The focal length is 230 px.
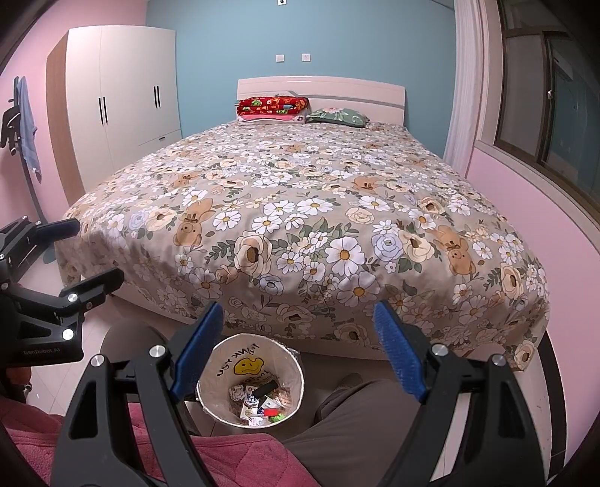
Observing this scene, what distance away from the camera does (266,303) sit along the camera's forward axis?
1.576 ft

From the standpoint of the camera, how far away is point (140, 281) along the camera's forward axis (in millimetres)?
538

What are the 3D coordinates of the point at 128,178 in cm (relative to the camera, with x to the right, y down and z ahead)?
(-79.2, -31.6, 82.7)

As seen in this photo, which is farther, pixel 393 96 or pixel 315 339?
pixel 393 96

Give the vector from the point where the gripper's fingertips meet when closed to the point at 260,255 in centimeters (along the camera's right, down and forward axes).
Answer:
(-7.5, -1.7, 32.1)

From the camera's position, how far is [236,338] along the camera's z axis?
1.772ft

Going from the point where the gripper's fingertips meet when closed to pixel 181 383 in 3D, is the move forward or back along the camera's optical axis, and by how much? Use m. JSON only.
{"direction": "back", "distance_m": 0.061}

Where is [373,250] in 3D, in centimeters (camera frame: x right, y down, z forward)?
(14.3, 0.8, 42.2)

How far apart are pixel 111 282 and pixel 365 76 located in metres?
2.559

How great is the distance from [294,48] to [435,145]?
182.6cm

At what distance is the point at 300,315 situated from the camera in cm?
47.8

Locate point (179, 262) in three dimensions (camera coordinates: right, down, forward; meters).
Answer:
(-0.263, 0.036, 0.465)

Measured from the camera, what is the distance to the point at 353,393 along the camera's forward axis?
35.8 centimetres

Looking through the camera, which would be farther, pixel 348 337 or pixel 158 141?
pixel 158 141

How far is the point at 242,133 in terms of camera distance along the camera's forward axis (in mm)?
1499

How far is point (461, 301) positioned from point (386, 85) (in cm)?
230.4

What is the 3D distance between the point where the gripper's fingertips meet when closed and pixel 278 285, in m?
0.322

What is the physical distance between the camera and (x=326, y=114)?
1816mm

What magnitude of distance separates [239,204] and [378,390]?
49.2cm

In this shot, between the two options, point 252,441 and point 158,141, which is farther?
point 158,141

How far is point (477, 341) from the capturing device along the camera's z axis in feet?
1.411

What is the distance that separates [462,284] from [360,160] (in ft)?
2.215

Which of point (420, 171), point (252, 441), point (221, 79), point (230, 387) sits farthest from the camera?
point (221, 79)

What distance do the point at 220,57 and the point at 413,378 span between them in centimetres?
302.6

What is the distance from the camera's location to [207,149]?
3.681 feet

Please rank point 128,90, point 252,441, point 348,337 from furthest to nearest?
1. point 128,90
2. point 348,337
3. point 252,441

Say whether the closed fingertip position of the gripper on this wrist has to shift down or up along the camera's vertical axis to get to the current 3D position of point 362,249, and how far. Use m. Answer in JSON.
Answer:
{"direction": "up", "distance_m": 0.029}
